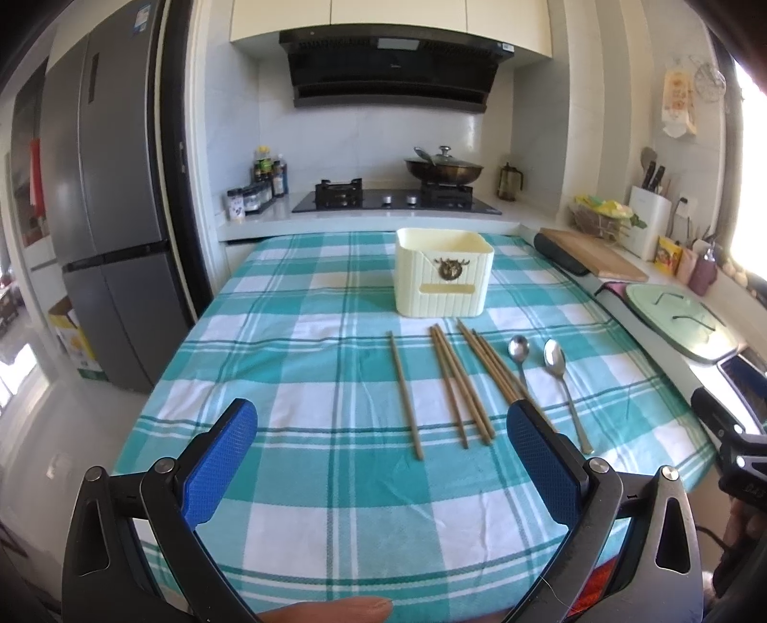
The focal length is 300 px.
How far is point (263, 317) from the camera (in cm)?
50.0
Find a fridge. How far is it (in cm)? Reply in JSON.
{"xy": [147, 304], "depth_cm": 88.3}
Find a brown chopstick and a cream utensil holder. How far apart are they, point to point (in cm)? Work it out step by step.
Brown chopstick: at (398, 364), depth ~ 40.6 cm
Cream utensil holder: at (440, 267), depth ~ 45.2 cm
Gap in the image plane ~ 15.9 cm
Depth gap = 45.2 - 40.6 = 4.6 cm
Distance = sqrt(gap in the image plane**2 + depth gap**2) = sqrt(15.9**2 + 4.6**2) = 16.6 cm
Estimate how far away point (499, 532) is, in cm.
20.3
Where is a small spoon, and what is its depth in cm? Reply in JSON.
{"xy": [517, 347], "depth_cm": 41.3}
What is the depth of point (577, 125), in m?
0.750
